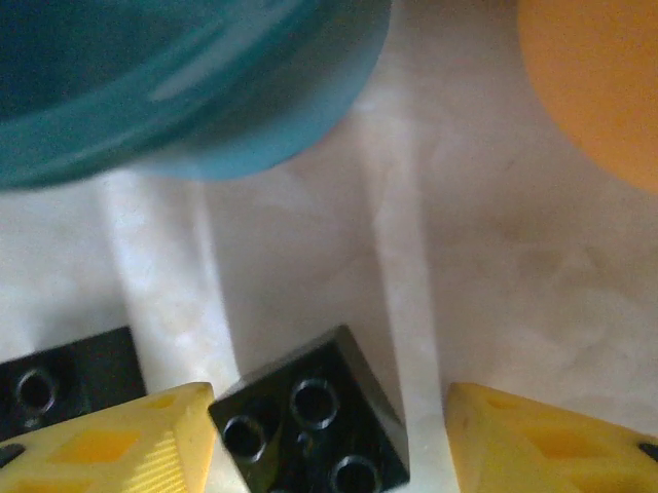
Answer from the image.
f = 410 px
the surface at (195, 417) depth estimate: 8.1 cm
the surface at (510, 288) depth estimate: 9.2 cm
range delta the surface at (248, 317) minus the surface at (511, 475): 3.9 cm
